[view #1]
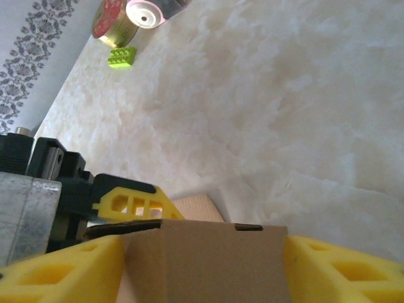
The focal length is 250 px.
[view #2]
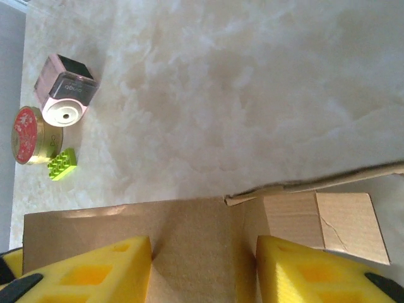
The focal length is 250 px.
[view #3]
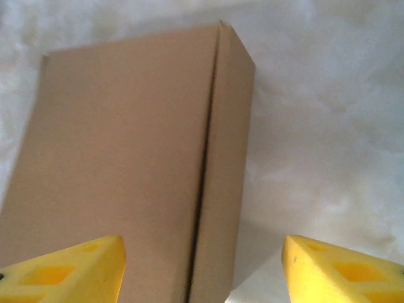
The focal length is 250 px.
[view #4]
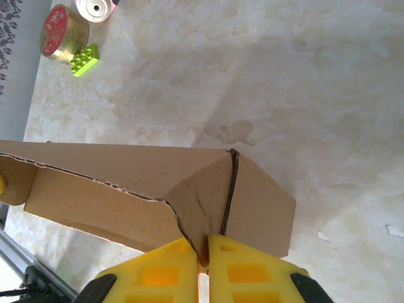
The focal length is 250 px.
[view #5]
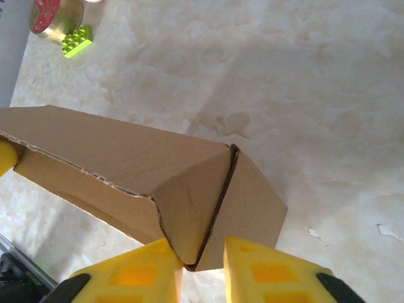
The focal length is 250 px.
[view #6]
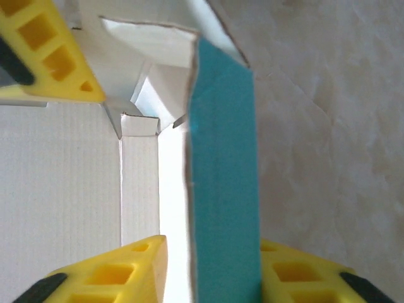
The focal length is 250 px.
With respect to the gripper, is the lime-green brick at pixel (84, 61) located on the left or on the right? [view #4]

Left.

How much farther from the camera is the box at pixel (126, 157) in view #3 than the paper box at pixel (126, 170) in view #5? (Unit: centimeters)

4.9 cm.

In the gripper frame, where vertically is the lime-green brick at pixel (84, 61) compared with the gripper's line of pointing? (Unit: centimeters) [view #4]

Up 3.1 cm.

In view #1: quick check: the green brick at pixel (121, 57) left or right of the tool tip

Left.

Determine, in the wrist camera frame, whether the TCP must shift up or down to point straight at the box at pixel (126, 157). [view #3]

Up.

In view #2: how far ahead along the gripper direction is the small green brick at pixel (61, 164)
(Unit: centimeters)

27.9 cm.

